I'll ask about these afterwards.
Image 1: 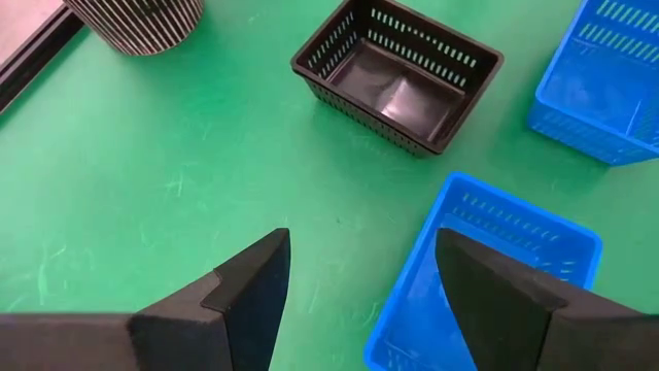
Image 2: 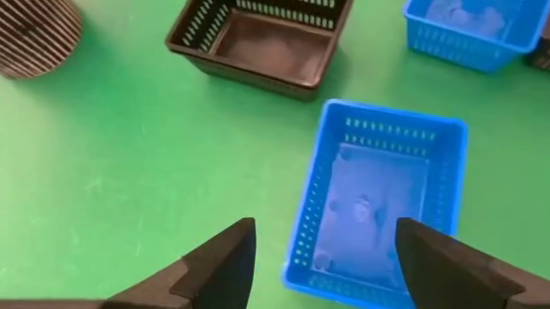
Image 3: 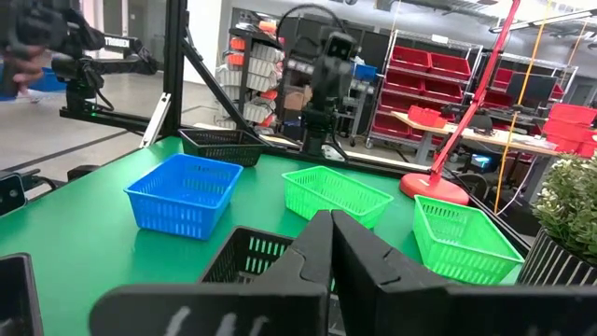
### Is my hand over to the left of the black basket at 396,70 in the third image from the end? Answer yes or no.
yes

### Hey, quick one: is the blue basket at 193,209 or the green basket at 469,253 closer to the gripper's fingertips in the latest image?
the blue basket

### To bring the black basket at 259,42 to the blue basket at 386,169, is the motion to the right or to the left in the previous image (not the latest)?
right

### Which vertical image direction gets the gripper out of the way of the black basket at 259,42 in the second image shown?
down

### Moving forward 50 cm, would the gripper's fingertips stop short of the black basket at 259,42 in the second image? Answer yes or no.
no

